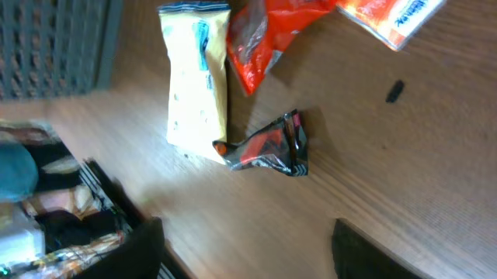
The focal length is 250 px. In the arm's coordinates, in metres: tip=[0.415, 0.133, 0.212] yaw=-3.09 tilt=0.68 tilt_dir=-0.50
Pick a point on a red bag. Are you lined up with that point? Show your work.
Red bag: at (264, 35)
Going straight down, the gripper lands at: (361, 155)
Offset right in the image ≈ -0.095 m
Offset up in the image ≈ 0.130 m
Image right, in the arm's axes = (cos(yaw), sin(yaw)) = (cos(-3.09), sin(-3.09)) = (-0.999, -0.052)
Image up, in the arm's axes = (-sin(yaw), cos(yaw)) = (0.052, -0.999)
Move = offset right * image right + offset up * image up = -0.095 * (-0.999, -0.052) + 0.130 * (0.052, -0.999) = (0.102, -0.125) m
Target = tip + move = (0.415, 0.133) + (0.102, -0.125) = (0.517, 0.008) m
Distance to move = sqrt(0.102^2 + (-0.125)^2) = 0.161 m
Lined up (within 0.02 m)? 0.161 >= 0.02, so no
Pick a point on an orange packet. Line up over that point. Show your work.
Orange packet: at (392, 16)
Going straight down, the gripper lands at: (361, 155)
Offset right in the image ≈ 0.026 m
Offset up in the image ≈ 0.132 m
Image right, in the arm's axes = (cos(yaw), sin(yaw)) = (cos(-3.09), sin(-3.09)) = (-0.999, -0.052)
Image up, in the arm's axes = (-sin(yaw), cos(yaw)) = (0.052, -0.999)
Move = offset right * image right + offset up * image up = 0.026 * (-0.999, -0.052) + 0.132 * (0.052, -0.999) = (-0.019, -0.133) m
Target = tip + move = (0.415, 0.133) + (-0.019, -0.133) = (0.396, 0.000) m
Distance to move = sqrt((-0.019)^2 + (-0.133)^2) = 0.134 m
Lined up already (within 0.02 m)? 0.134 >= 0.02, so no
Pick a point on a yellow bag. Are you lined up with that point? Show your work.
Yellow bag: at (195, 77)
Going straight down, the gripper lands at: (361, 155)
Offset right in the image ≈ -0.214 m
Offset up in the image ≈ 0.095 m
Image right, in the arm's axes = (cos(yaw), sin(yaw)) = (cos(-3.09), sin(-3.09)) = (-0.999, -0.052)
Image up, in the arm's axes = (-sin(yaw), cos(yaw)) = (0.052, -0.999)
Move = offset right * image right + offset up * image up = -0.214 * (-0.999, -0.052) + 0.095 * (0.052, -0.999) = (0.219, -0.084) m
Target = tip + move = (0.415, 0.133) + (0.219, -0.084) = (0.634, 0.049) m
Distance to move = sqrt(0.219^2 + (-0.084)^2) = 0.235 m
Lined up (within 0.02 m)? 0.235 >= 0.02, so no
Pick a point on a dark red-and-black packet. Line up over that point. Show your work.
Dark red-and-black packet: at (268, 147)
Going straight down, the gripper lands at: (361, 155)
Offset right in the image ≈ -0.105 m
Offset up in the image ≈ 0.003 m
Image right, in the arm's axes = (cos(yaw), sin(yaw)) = (cos(-3.09), sin(-3.09)) = (-0.999, -0.052)
Image up, in the arm's axes = (-sin(yaw), cos(yaw)) = (0.052, -0.999)
Move = offset right * image right + offset up * image up = -0.105 * (-0.999, -0.052) + 0.003 * (0.052, -0.999) = (0.105, 0.002) m
Target = tip + move = (0.415, 0.133) + (0.105, 0.002) = (0.520, 0.135) m
Distance to move = sqrt(0.105^2 + 0.002^2) = 0.105 m
Lined up already (within 0.02 m)? 0.105 >= 0.02, so no
